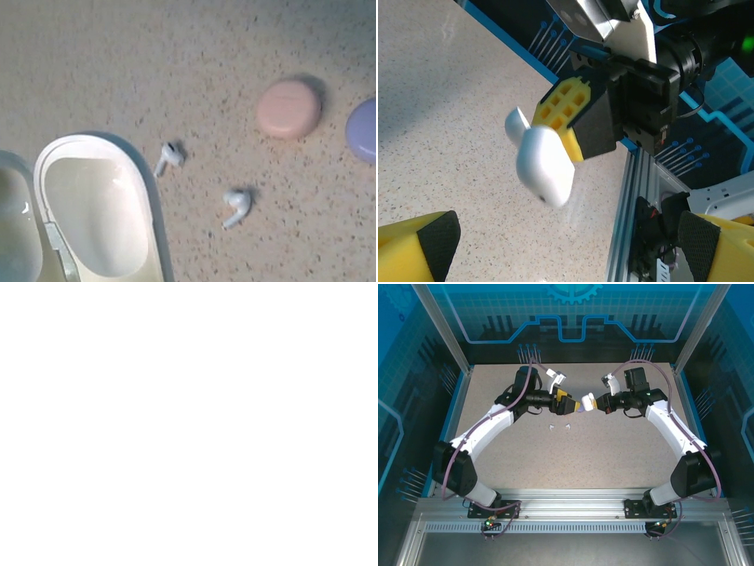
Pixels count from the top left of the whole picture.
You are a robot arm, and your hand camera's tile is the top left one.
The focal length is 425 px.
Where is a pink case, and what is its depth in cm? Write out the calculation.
Position in the image: (287, 107)
Edge pixels: (256, 108), (322, 108)
Size in the image = 322 - 256 = 66 px
Actual size ~ 4.9 cm
Depth = focal length * actual size / size in the image = 425 * 4.9 / 66 = 31.6 cm
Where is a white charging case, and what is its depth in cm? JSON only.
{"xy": [95, 210], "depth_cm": 9.4}
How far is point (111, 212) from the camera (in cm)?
9.1
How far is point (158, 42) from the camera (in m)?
0.436
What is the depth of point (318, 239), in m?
0.299
